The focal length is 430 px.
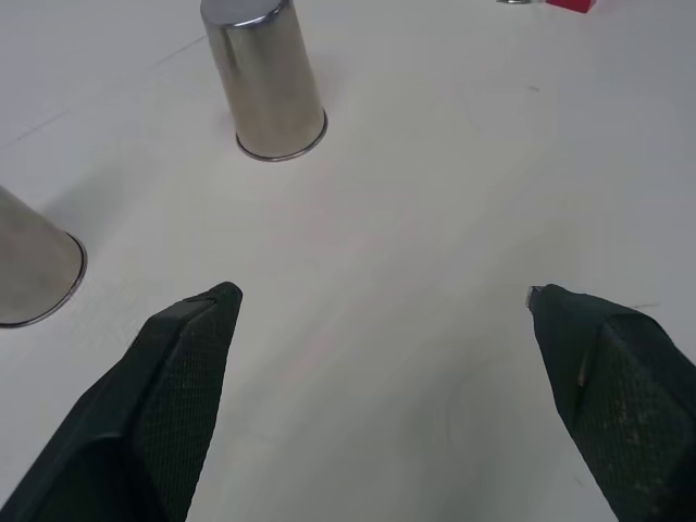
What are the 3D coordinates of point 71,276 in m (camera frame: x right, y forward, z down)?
(-0.153, 0.233, 0.008)

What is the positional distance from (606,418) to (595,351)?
11 mm

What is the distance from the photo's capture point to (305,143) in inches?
10.47

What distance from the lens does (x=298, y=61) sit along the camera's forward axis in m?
0.23

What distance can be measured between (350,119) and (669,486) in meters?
0.25

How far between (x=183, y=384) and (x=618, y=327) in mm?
72

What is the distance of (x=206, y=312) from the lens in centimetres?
8.2

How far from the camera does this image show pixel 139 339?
0.231ft

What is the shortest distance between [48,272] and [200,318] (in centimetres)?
19.4

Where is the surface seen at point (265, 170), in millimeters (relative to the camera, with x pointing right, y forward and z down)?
(-51, 264, -57)

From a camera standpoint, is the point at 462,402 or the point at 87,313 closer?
the point at 462,402

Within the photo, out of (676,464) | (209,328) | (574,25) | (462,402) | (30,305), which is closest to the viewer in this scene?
(676,464)

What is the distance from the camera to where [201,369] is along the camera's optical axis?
77 millimetres

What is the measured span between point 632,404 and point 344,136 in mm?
233

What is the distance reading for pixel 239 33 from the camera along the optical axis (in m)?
0.21

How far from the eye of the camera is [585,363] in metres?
0.08

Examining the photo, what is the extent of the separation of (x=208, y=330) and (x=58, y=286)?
0.20m

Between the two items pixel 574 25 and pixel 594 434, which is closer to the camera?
pixel 594 434

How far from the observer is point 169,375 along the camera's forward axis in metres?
0.06

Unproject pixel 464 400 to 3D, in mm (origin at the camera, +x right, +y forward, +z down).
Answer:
(45, 167, 54)

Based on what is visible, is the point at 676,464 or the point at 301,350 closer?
the point at 676,464

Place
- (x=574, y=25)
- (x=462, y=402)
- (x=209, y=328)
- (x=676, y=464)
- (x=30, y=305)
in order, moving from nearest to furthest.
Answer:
(x=676, y=464), (x=209, y=328), (x=462, y=402), (x=30, y=305), (x=574, y=25)

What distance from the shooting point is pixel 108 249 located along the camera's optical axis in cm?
24.5
